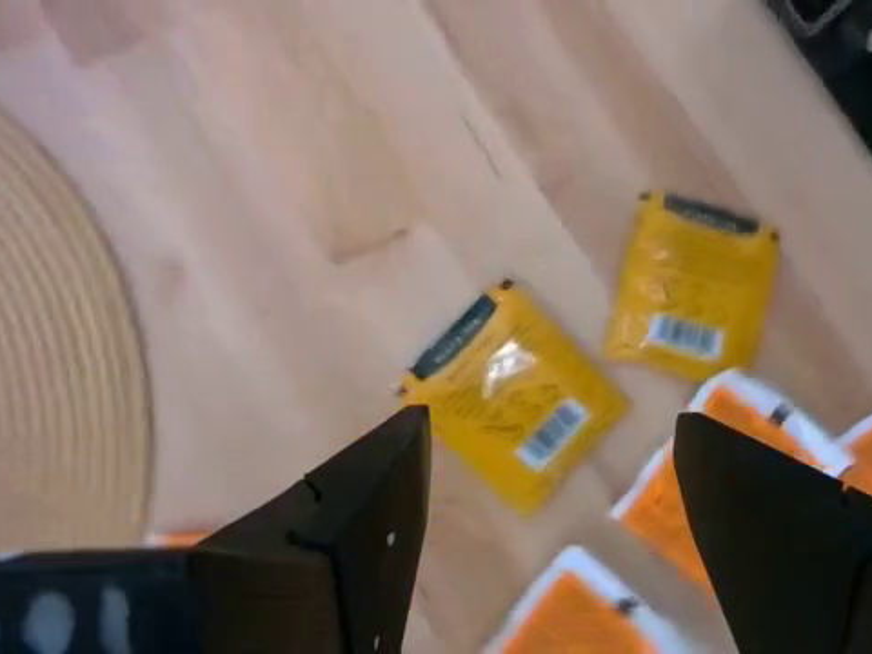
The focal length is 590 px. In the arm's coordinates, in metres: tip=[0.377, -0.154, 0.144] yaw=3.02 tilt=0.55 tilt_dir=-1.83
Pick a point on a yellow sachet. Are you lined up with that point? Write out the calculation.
Yellow sachet: pixel (513, 400)
Where the gripper would land: (509, 442)
Offset right in the image ≈ 0.001 m
Offset up in the image ≈ 0.016 m
Image right, in the arm's axes = (cos(yaw), sin(yaw)) = (cos(3.02), sin(3.02)) = (-0.993, 0.121)
Image up, in the arm's axes = (-sin(yaw), cos(yaw)) = (-0.121, -0.993)
Move = offset right * image right + offset up * image up = 0.001 * (-0.993, 0.121) + 0.016 * (-0.121, -0.993) = (-0.003, -0.016) m
Target = tip + move = (0.377, -0.154) + (-0.003, -0.016) = (0.374, -0.170) m
Distance to move = sqrt((-0.003)^2 + (-0.016)^2) = 0.016 m
Lined up (within 0.02 m)? 0.016 < 0.02, so yes
